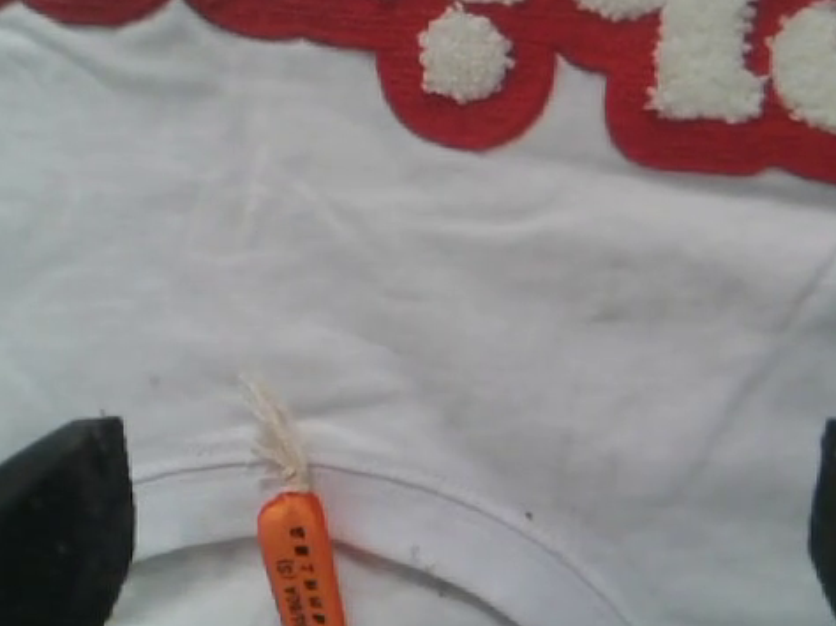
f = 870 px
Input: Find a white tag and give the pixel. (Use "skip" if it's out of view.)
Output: skip
Input: Find the orange tag and give the pixel. (Use "skip" if it's out of view.)
Output: (306, 581)
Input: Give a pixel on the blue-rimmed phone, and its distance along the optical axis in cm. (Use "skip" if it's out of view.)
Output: skip
